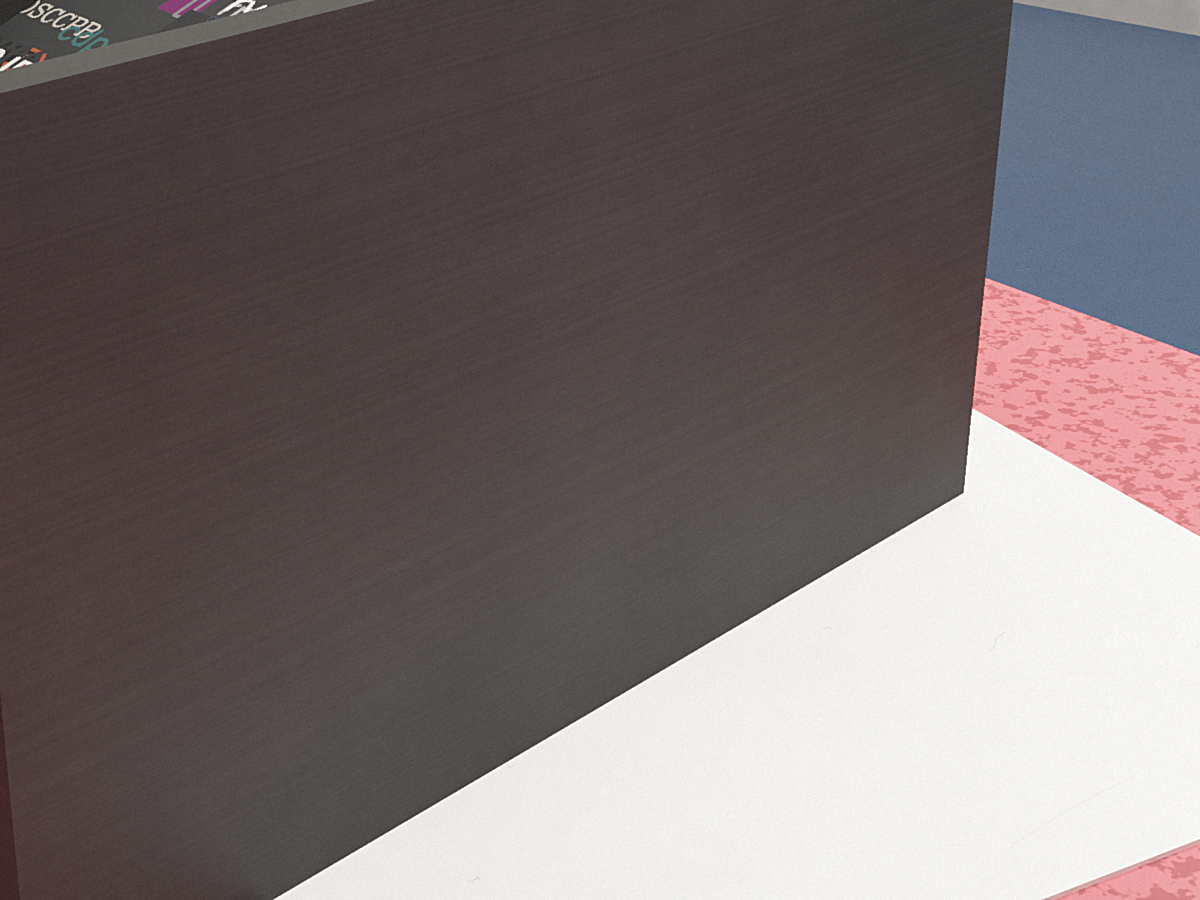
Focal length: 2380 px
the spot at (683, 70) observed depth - 480 mm
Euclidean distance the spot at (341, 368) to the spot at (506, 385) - 47 mm
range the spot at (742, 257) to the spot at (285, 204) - 139 mm
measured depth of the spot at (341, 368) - 428 mm
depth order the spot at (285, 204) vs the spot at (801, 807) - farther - the spot at (801, 807)
